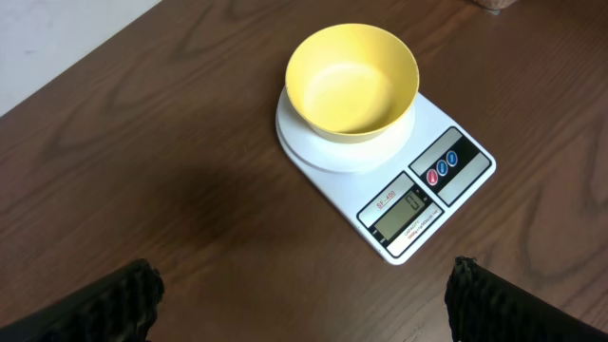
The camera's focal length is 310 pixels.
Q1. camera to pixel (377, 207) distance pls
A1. Roughly 29.8 cm

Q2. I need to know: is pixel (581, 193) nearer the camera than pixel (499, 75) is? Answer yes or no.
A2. Yes

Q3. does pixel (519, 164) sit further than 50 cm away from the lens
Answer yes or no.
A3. No

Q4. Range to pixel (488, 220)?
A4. Roughly 30.4 cm

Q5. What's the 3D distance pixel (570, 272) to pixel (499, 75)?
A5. Roughly 22.0 cm

